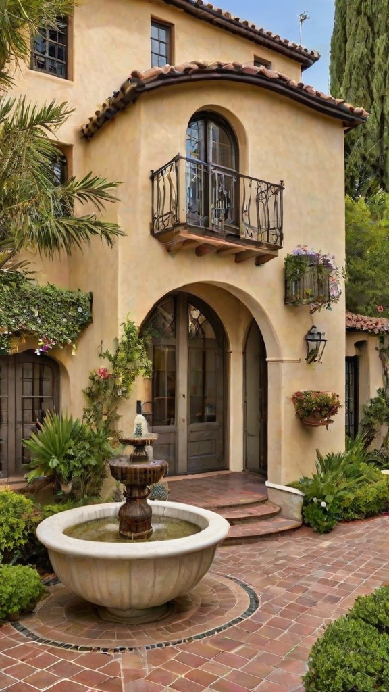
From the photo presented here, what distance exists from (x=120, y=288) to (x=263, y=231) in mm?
3006

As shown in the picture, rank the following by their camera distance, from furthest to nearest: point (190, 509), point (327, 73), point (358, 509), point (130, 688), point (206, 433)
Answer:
point (327, 73) → point (206, 433) → point (358, 509) → point (190, 509) → point (130, 688)

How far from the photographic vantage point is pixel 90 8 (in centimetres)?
1027

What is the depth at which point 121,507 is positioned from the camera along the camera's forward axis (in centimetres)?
557

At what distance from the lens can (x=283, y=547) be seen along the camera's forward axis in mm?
7805

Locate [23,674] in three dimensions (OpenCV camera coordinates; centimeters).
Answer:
(-140, 268, 430)

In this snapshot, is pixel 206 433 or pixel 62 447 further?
pixel 206 433

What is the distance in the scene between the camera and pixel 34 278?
362 inches

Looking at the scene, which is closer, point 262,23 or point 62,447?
point 62,447

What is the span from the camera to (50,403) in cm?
976

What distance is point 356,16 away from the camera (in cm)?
2100

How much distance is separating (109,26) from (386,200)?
31.6 ft

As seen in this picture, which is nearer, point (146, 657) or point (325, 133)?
point (146, 657)

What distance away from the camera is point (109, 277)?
820 cm

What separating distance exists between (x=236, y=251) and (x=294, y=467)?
159 inches

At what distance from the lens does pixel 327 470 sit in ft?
31.7

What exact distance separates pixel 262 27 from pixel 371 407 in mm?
9288

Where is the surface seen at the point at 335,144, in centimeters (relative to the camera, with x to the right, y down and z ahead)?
(287, -411, 1073)

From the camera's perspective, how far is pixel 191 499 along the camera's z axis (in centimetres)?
867

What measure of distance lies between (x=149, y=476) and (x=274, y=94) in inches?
302

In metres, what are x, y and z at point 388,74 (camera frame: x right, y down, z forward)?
(7.19, -10.04, 19.50)

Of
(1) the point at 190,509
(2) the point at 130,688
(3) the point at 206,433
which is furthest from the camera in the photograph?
(3) the point at 206,433

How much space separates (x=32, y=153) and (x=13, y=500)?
4429 millimetres
